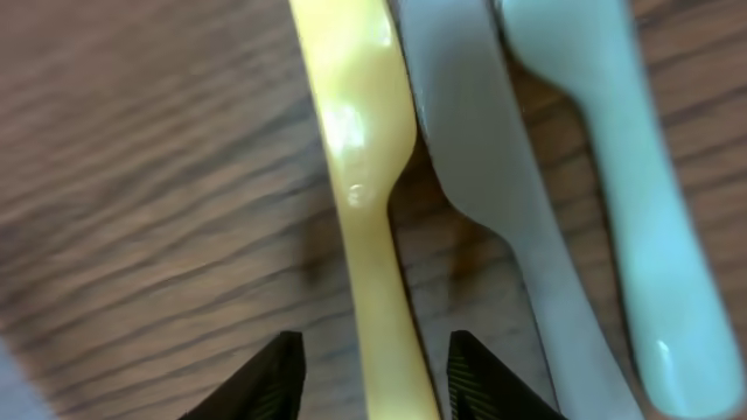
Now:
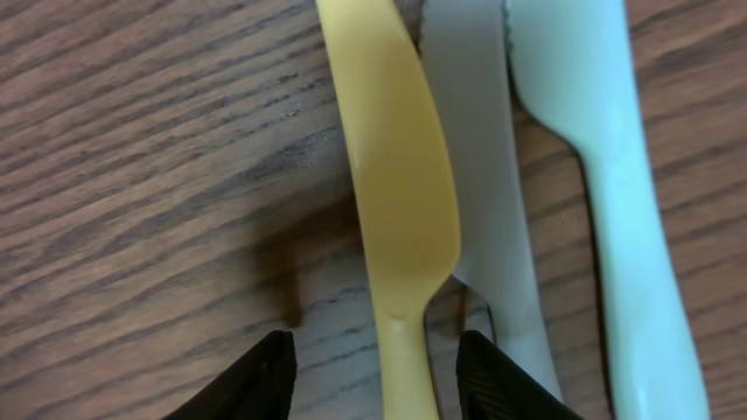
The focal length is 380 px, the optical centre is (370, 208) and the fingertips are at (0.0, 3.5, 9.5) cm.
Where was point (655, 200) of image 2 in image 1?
[663, 146]
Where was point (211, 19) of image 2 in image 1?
out of view
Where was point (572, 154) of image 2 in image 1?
[569, 105]
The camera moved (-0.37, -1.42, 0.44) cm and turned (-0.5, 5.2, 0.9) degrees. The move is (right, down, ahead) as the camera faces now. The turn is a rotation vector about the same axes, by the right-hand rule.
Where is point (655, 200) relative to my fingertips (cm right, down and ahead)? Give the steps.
Same point in image 1: (663, 146)
Lens distortion: small
With the camera's turn undone = (663, 146) rotated by (0.5, -5.2, -0.9) degrees = (611, 142)
Shift in y = 142 − 200 = -58 px
Pixels from centre = 142 − 208 = -66 px
Depth = (focal length × move down − pixels from centre × move ahead) / shift = (380 × (-1.42) − (-66) × 0.44) / (-58) = (-539.6 − (-29.04)) / (-58) = -510.56 / (-58) = 8.8 cm
Right of the camera = (x − centre x) × depth / focal length = (655 − 370) × 8.8 / 380 = 6.6 cm
Down from the camera = (y − centre y) × depth / focal length = (200 − 208) × 8.8 / 380 = -0.2 cm
Offset = (right, down, depth) − fingertips = (6.6, -0.2, 8.8) − (0.0, 3.5, 9.5) = (6.6, -3.7, -0.7) cm
Would the fingertips close on that exact spot? no
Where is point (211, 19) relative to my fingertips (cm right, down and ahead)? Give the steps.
Same point in image 1: out of view, so can't triangulate
Estimated depth ≈ 7.8 cm
Right of the camera = (x − centre x) × depth / focal length = (211 − 370) × 7.8 / 380 = -3.3 cm
Down from the camera = (y − centre y) × depth / focal length = (19 − 208) × 7.8 / 380 = -3.9 cm
Offset = (right, down, depth) − fingertips = (-3.3, -3.9, 7.8) − (0.0, 3.5, 9.5) = (-3.3, -7.4, -1.7) cm
Would the fingertips close on that exact spot? no
